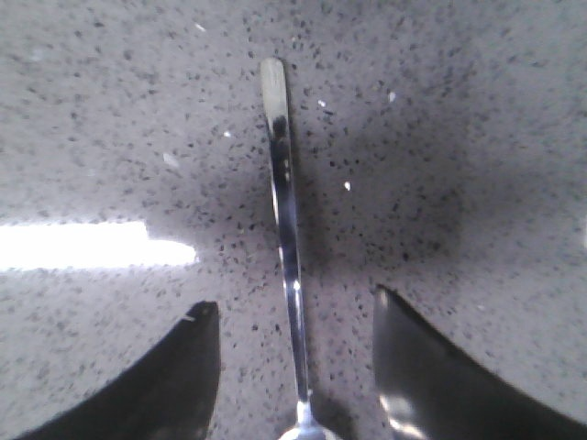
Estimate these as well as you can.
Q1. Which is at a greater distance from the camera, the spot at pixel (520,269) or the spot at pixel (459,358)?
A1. the spot at pixel (520,269)

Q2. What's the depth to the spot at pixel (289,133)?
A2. 16.9 centimeters

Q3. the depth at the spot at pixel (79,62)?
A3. 16.1 centimeters

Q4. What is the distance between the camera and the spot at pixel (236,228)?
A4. 17.5 centimeters

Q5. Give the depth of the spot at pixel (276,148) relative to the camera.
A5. 16.9 centimeters

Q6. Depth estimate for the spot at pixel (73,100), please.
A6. 16.2 centimeters

